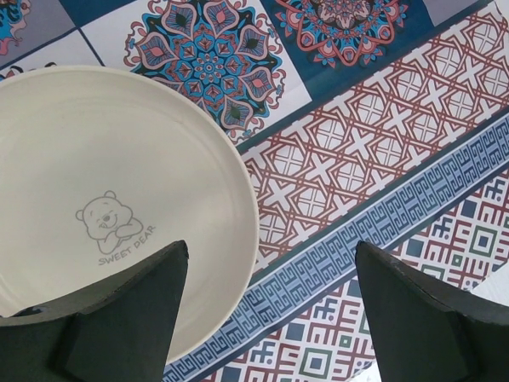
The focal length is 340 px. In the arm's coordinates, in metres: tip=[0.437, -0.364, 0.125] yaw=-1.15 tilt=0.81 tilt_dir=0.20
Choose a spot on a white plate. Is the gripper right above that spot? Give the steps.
White plate: at (105, 149)
Where the gripper would land: (245, 223)
Offset right in the image ≈ -0.091 m
Offset up in the image ≈ 0.048 m
Image right, in the arm's axes = (cos(yaw), sin(yaw)) = (cos(-1.15), sin(-1.15)) = (0.408, -0.913)
Image up, in the arm's axes = (-sin(yaw), cos(yaw)) = (0.913, 0.408)
Move = offset right × image right + offset up × image up = -0.091 × (0.408, -0.913) + 0.048 × (0.913, 0.408) = (0.007, 0.103) m
Target = tip + move = (0.437, -0.364) + (0.007, 0.103) = (0.444, -0.261) m
Distance to move = √(0.007² + 0.103²) = 0.103 m
Lined up (within 0.02 m)? 0.103 ≥ 0.02, so no
